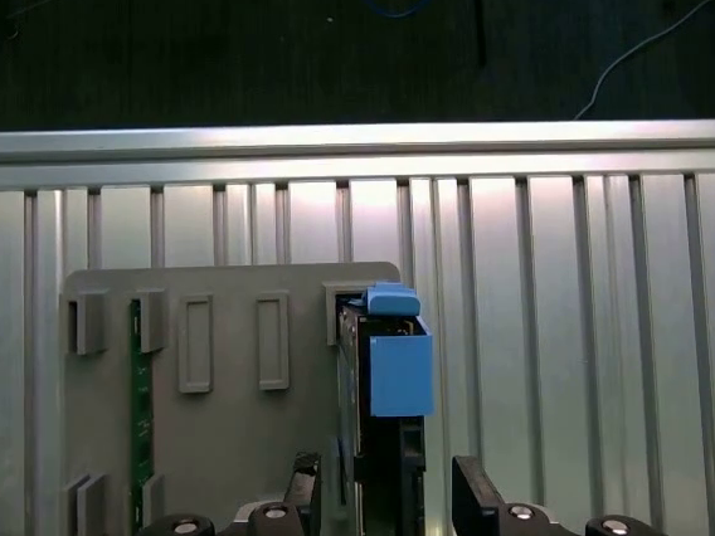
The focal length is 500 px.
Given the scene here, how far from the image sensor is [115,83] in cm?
110.0

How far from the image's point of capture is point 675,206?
1.100 ft

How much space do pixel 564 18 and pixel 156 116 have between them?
3.258ft

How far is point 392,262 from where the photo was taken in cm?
32.2

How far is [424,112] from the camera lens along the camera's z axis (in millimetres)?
1144

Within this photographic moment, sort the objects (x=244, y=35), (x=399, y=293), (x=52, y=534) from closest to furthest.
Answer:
(x=399, y=293)
(x=52, y=534)
(x=244, y=35)

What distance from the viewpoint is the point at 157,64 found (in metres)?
1.107

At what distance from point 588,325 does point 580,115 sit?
1018 mm

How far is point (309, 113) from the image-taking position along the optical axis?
1.122 metres

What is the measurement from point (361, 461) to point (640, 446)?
252 mm

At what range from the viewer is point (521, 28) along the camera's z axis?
1.179m

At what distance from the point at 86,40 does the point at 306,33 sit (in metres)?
0.495

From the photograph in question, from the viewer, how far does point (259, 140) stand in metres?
0.318

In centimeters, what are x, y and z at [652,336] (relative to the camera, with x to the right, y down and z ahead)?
(19.7, 4.6, 33.0)

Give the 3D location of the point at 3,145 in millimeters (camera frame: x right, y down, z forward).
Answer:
(-222, -77, 306)

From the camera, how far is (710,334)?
33.2 cm

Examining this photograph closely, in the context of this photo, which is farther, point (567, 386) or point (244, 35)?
point (244, 35)

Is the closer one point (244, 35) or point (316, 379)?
point (316, 379)

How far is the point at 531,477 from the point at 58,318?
0.305m

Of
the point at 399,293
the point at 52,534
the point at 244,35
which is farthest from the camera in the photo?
the point at 244,35

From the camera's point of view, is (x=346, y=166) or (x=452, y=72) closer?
(x=346, y=166)

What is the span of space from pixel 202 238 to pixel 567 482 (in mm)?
283

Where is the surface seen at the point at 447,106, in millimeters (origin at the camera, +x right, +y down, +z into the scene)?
(209, -376, 1150)
